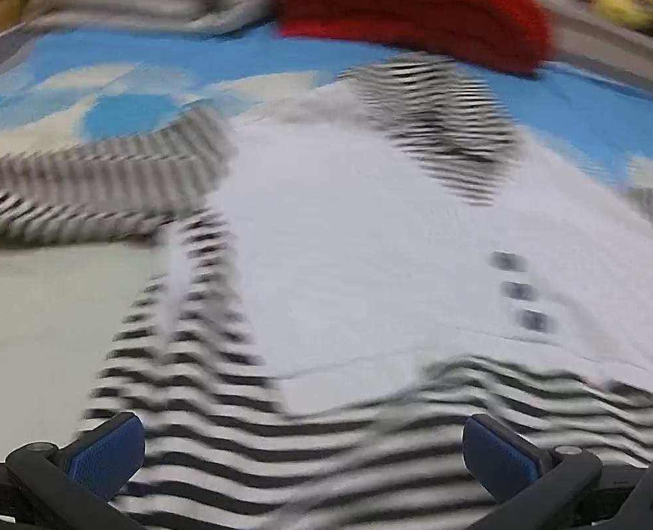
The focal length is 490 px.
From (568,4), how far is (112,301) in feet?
5.110

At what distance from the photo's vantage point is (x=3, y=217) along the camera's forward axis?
1.141ft

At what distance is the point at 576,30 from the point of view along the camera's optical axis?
1276 mm

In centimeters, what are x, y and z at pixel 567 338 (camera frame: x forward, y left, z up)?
(33.5, -18.3, -5.2)

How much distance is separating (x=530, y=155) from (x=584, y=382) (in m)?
0.353

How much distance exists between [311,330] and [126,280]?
0.140m

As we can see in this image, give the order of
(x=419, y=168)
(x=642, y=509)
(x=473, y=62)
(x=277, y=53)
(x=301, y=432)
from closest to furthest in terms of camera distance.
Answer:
(x=642, y=509), (x=301, y=432), (x=419, y=168), (x=277, y=53), (x=473, y=62)

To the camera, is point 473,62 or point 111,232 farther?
point 473,62

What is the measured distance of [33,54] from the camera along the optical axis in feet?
2.437

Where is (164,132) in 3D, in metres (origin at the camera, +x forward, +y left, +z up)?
(0.488, 0.170, 0.143)

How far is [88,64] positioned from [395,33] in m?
0.585

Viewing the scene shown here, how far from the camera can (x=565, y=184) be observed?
0.530 metres

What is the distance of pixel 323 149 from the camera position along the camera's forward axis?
51.8 cm

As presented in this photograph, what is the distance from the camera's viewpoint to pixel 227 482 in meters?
0.229

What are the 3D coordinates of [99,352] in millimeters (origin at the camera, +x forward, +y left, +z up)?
(285, 144, -54)

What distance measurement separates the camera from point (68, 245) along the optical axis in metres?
0.360

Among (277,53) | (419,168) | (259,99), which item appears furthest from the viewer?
(277,53)

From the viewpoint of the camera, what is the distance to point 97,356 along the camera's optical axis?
11.11 inches

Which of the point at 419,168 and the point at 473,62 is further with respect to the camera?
the point at 473,62

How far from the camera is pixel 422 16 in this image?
2.869 feet

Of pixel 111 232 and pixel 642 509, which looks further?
pixel 111 232

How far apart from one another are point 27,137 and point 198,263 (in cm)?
33.5

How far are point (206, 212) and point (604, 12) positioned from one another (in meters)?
1.522
